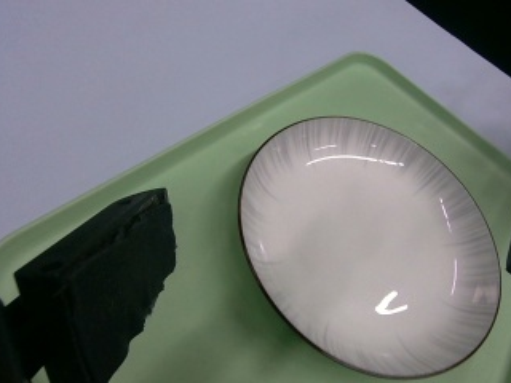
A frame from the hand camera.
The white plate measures 17.4 centimeters across.
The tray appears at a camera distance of 18.5 centimeters.
